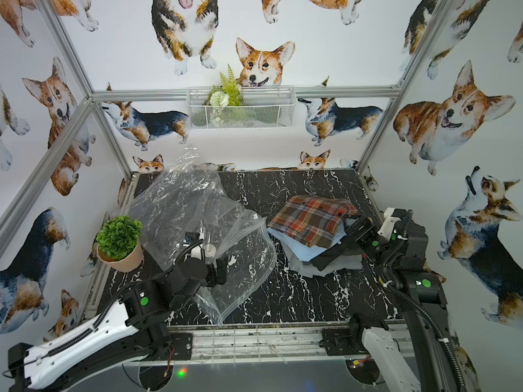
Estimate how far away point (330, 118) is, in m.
1.067
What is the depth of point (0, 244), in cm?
53.6
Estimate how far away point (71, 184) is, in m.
0.828
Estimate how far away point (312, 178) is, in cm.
122.3
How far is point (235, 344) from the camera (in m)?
0.764
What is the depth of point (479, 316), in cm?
67.5
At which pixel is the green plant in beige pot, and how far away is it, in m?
(119, 247), 0.825 m
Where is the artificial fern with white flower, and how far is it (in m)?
(228, 94), 0.833 m
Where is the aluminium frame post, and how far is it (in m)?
(432, 23), 0.785 m
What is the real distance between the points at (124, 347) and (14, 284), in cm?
31.5
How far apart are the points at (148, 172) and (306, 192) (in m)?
0.801
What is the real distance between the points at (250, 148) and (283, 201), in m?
0.290
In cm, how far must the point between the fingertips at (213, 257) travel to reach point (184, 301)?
20.0
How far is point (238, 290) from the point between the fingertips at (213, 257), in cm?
22.5
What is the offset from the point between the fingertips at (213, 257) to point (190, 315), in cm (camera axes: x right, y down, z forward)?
-8.6, 21.8, 9.3
